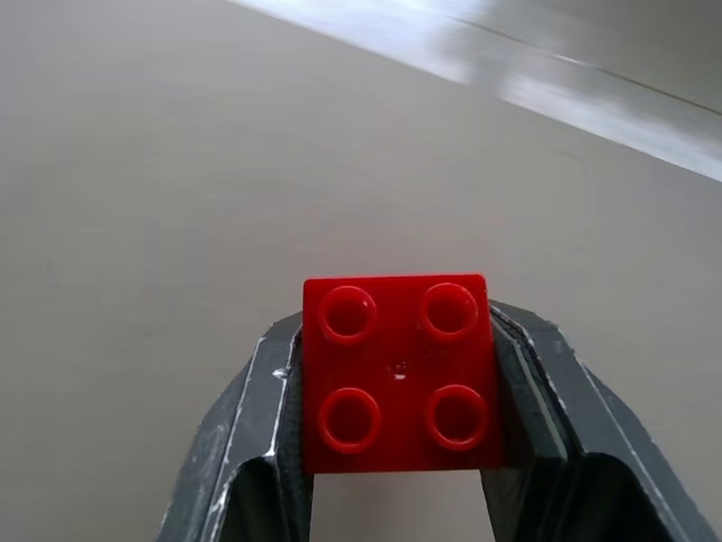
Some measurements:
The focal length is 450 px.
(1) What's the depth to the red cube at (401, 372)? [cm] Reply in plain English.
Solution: Around 7.2 centimeters.
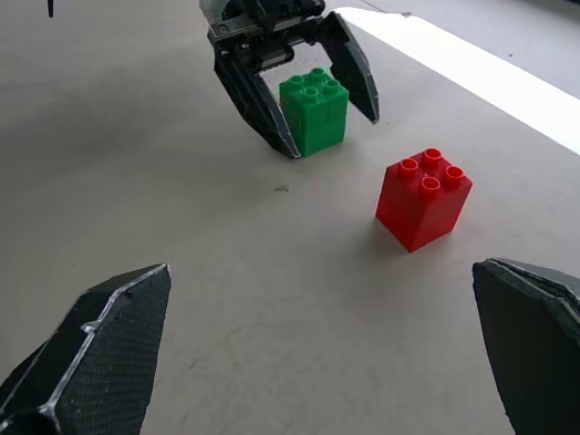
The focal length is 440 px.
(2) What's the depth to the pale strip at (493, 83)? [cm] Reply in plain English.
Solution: Around 32.3 centimeters.
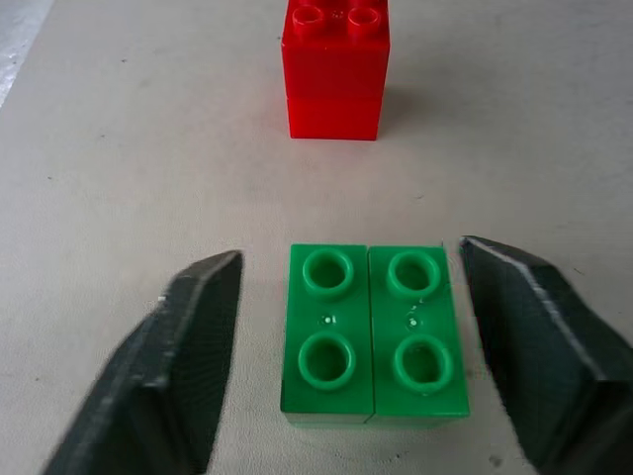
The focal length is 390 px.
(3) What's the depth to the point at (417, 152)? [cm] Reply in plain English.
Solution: Around 14.4 centimeters.
